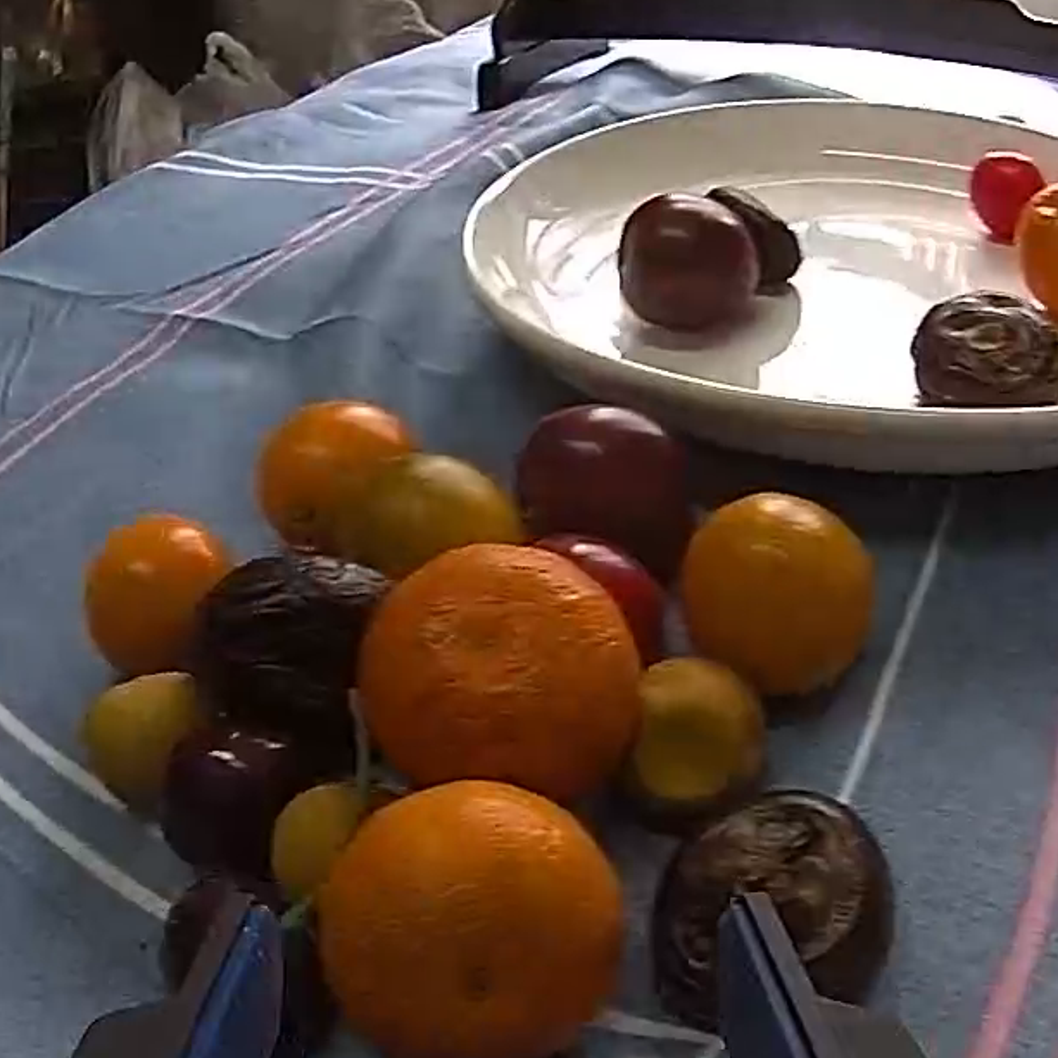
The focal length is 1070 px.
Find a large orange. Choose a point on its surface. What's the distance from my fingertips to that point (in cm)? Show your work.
Where the fingertips would meet: pixel (511, 943), depth ~ 12.9 cm
Large orange: pixel (472, 927), depth ~ 13.3 cm
Forward = object depth - fingertip depth = 13.3 - 12.9 = 0.4 cm
Right of the fingertips ~ -0.5 cm
Down from the fingertips ~ -0.1 cm
Total distance = sqrt(forward**2 + right**2 + down**2) = sqrt(0.4**2 + (-0.5)**2 + (-0.1)**2) = 0.6 cm
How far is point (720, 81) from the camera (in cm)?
52.4
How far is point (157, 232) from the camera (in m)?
0.45
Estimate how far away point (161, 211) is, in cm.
46.7
